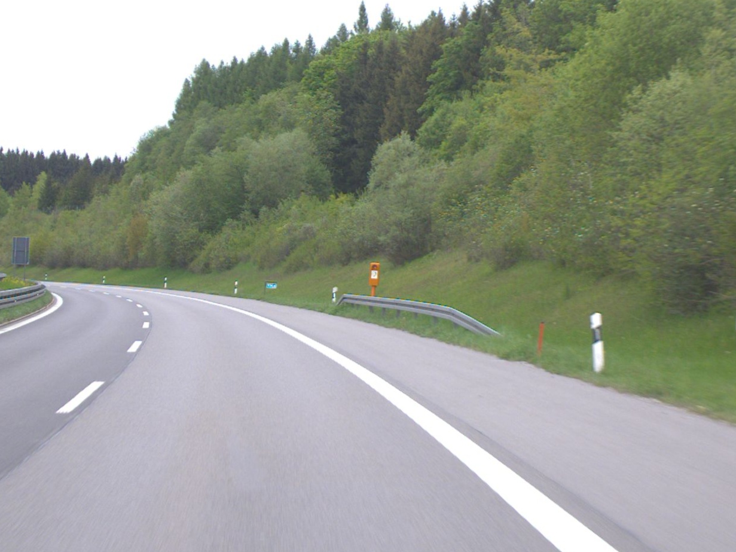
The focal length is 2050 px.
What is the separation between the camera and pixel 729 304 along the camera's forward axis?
150ft

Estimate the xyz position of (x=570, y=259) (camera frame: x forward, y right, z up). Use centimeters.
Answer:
(7358, 724, 56)

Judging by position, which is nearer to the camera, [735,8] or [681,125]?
[735,8]

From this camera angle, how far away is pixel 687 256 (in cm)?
4731

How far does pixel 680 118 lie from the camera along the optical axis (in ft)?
203

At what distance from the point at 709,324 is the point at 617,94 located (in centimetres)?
2767

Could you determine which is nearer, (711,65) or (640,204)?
(640,204)

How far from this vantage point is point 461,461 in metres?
16.8

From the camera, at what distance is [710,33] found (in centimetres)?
7017

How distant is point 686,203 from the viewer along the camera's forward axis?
49853mm

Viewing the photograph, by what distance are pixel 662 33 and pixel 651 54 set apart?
43.6 inches

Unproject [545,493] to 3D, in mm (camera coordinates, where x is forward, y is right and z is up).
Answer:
(14344, 1239, -1507)

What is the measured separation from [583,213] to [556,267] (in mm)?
6695

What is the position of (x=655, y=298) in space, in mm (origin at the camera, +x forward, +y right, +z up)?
(54498, 7615, -582)

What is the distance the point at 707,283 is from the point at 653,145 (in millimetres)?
14325

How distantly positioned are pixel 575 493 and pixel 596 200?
196 feet

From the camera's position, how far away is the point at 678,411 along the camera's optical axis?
2340 cm

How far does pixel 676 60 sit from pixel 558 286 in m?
9.10

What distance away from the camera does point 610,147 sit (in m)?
72.0

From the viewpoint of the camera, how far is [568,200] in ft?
252
